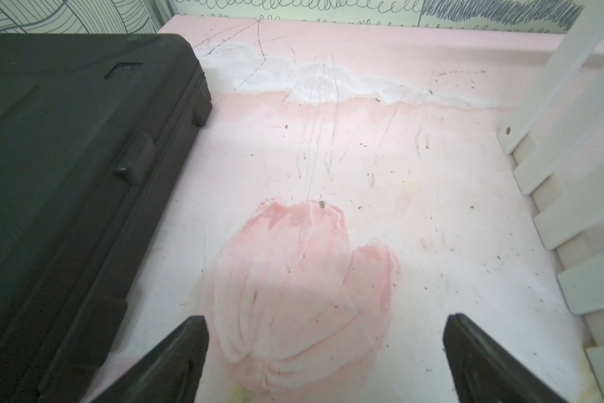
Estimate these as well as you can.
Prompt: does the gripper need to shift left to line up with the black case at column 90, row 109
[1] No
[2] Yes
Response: [2] Yes

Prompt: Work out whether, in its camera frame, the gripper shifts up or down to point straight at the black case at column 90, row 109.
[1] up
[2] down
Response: [1] up

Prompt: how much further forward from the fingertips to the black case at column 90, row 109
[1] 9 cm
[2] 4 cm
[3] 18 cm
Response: [1] 9 cm

